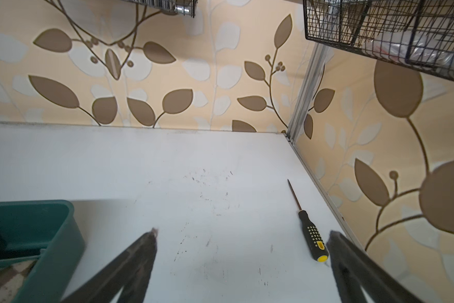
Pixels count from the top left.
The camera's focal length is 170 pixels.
How far do the arm's fingertips sit from the tray at (x=57, y=258)?
A. 187 mm B. 275 mm C. 87 mm D. 127 mm
B

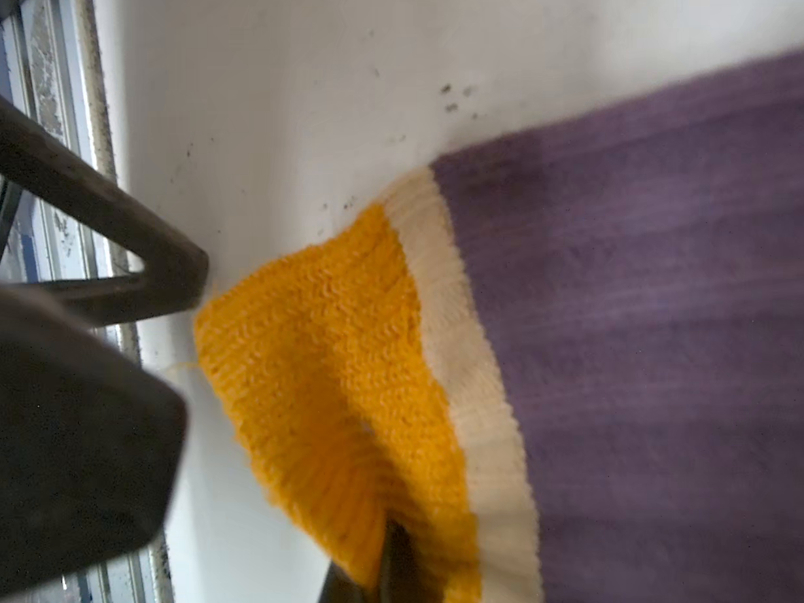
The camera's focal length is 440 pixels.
How far do the arm's fingertips sit from the purple sock at (x=746, y=363)?
A. 38 mm B. 54 mm C. 76 mm
C

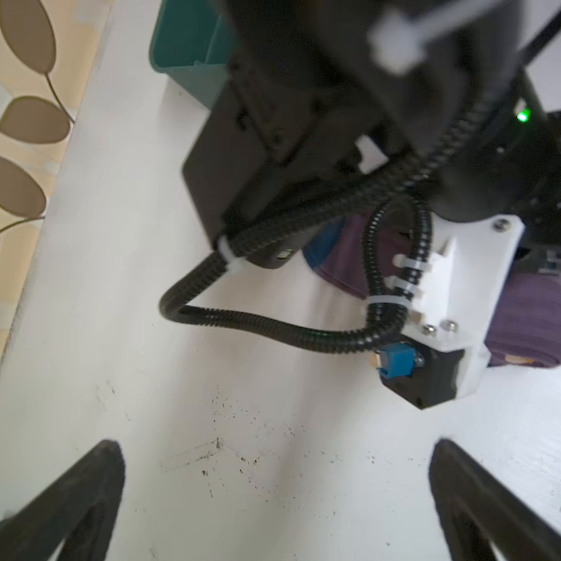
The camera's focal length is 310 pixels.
How far do the arm's fingertips sit from the purple sock at (x=528, y=316)?
A. 307 mm B. 524 mm C. 180 mm D. 895 mm
C

